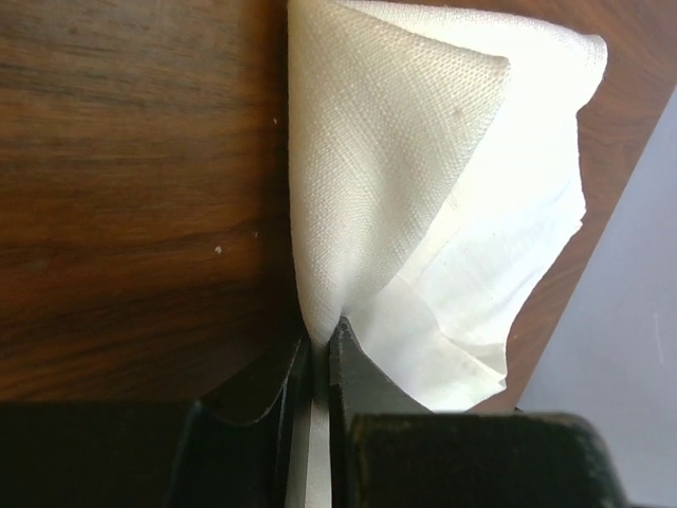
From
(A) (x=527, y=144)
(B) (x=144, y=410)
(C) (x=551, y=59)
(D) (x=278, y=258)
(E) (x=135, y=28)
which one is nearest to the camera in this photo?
(B) (x=144, y=410)

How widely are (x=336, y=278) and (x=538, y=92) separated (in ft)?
0.433

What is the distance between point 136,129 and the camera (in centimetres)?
8.5

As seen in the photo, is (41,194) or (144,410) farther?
(41,194)

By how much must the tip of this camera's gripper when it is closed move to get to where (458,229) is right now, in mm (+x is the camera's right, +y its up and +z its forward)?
(61, 38, 45)

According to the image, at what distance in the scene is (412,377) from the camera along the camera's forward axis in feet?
0.753

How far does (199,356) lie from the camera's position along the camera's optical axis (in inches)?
4.88

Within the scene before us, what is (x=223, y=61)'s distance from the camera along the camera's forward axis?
92 mm

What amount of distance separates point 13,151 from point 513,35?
0.154 m

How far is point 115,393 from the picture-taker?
10.9 cm

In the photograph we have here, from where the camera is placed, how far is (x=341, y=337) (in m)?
0.118

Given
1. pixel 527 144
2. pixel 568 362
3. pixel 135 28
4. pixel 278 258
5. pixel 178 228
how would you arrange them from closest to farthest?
pixel 135 28, pixel 178 228, pixel 278 258, pixel 527 144, pixel 568 362

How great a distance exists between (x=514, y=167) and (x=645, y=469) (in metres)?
0.517

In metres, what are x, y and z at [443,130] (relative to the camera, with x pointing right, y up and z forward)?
(0.027, 0.035, 0.114)

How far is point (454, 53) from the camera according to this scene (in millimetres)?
108

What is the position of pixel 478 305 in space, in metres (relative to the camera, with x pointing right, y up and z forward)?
(0.080, -0.029, 0.247)

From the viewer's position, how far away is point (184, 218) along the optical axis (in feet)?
0.333

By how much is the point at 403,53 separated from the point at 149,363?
10.6 cm

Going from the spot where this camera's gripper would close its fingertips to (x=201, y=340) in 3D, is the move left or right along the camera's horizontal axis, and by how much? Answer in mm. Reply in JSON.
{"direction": "left", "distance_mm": 35}

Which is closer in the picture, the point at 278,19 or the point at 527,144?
the point at 278,19

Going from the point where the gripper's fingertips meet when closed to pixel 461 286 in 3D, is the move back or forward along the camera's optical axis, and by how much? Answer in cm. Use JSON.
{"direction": "forward", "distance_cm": 7.4}

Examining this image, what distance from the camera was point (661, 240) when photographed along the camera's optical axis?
0.462 metres

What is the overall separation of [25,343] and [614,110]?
35.5 cm

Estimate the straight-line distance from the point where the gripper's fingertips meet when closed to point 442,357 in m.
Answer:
0.122

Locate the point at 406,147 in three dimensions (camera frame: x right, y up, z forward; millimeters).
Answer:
(17, 30, 114)

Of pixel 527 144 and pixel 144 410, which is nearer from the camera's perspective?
pixel 144 410
